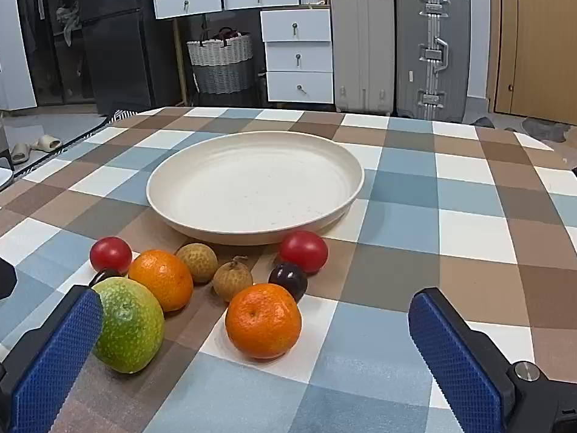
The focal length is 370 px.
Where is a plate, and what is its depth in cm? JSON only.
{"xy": [243, 189], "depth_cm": 37.5}
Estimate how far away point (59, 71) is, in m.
2.75
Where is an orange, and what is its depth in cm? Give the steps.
Location: (263, 320)
Opposite edges: (232, 342), (294, 300)
Span in the image = sqrt((294 - 232)^2 + (342 - 300)^2) = 75 px
Actual span: about 4.1 cm
Distance from the camera = focal length * actual span / span in the image = 370 * 4.1 / 75 = 20.2 cm
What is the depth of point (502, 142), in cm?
43.8
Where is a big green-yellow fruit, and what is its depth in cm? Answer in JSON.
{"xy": [132, 334], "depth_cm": 17.7}
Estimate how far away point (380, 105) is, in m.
1.99
